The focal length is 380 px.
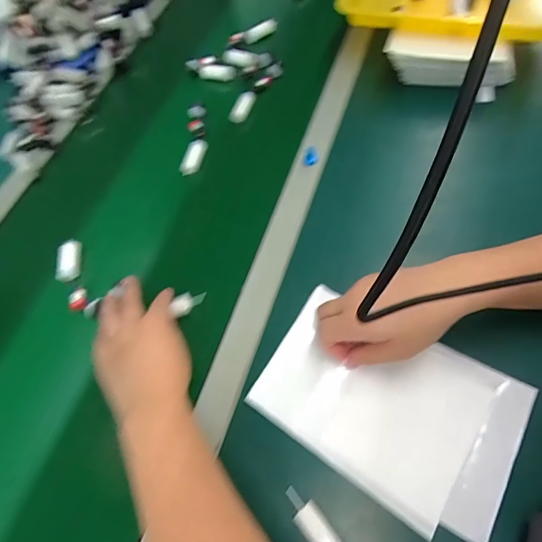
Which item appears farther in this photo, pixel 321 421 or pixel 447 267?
pixel 321 421

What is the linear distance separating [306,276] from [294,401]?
0.20 m

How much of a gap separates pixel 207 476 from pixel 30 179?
0.54 m

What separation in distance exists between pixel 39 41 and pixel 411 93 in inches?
26.23

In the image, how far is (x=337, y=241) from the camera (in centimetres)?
54.2

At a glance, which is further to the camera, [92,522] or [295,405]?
[92,522]

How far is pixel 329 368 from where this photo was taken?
396 mm

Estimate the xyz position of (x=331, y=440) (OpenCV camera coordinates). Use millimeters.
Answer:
(59, 164, 367)

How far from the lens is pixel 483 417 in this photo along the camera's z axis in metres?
0.36

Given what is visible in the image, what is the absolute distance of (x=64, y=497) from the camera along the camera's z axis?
1.569ft

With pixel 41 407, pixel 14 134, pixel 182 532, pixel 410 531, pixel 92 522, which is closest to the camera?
pixel 182 532

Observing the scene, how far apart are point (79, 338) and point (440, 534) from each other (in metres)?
0.52

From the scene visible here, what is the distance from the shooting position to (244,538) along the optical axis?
26.5 cm

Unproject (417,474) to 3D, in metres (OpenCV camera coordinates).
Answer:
(0.134, 0.187, 0.345)

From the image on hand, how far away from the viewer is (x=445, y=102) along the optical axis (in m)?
0.57

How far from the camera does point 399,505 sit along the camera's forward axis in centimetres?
33.8

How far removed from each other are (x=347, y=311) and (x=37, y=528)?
0.45 m

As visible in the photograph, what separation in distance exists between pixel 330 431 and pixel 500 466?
151 mm

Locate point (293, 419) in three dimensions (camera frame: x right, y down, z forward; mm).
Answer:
(23, 149, 377)

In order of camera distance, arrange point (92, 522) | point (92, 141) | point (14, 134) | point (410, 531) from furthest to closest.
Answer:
point (92, 141)
point (14, 134)
point (92, 522)
point (410, 531)

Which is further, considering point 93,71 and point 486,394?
point 93,71

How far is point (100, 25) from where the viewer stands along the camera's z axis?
2.353 feet

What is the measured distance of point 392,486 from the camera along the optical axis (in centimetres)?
34.4
